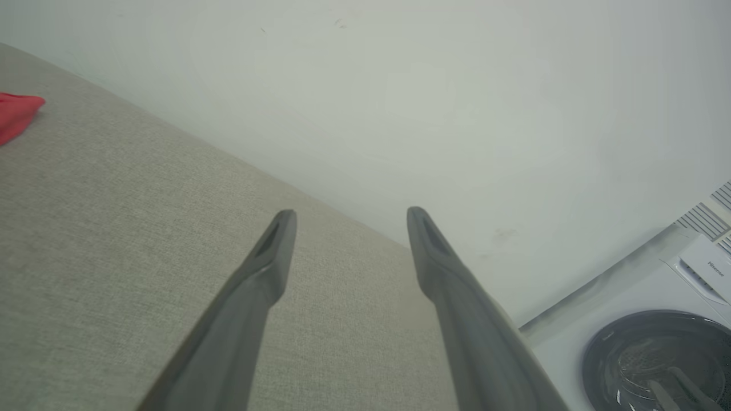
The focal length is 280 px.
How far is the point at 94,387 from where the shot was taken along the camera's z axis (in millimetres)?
150

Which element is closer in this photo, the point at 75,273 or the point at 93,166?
the point at 75,273

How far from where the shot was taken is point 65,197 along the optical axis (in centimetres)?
21.5

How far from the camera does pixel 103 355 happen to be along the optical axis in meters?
0.162

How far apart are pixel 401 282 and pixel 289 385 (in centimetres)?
25.2

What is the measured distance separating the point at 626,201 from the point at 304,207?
3.447 feet

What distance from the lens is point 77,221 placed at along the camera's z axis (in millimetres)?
207

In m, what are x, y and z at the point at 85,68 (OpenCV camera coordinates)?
(-0.510, -0.234, 0.489)

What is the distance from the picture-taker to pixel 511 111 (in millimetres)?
659

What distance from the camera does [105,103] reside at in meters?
0.340

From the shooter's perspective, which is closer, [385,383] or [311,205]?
[385,383]

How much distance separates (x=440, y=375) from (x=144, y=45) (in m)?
0.704

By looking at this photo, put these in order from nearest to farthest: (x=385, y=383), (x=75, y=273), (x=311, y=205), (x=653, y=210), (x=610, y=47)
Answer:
1. (x=75, y=273)
2. (x=385, y=383)
3. (x=311, y=205)
4. (x=610, y=47)
5. (x=653, y=210)

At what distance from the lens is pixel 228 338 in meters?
0.062

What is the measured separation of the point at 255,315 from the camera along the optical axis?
0.073m

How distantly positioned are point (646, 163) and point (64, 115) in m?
1.288

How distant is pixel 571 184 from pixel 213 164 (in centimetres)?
91.7

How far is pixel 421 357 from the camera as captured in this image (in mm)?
338

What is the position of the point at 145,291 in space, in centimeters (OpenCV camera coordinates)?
(-16.1, 7.1, 20.2)

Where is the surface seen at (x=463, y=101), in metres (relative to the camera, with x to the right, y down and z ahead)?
(0.224, -0.211, 0.629)

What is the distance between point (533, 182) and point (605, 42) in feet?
1.192

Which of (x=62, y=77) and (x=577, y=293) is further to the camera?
(x=577, y=293)

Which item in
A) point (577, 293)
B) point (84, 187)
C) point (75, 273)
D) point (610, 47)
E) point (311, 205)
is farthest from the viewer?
point (577, 293)
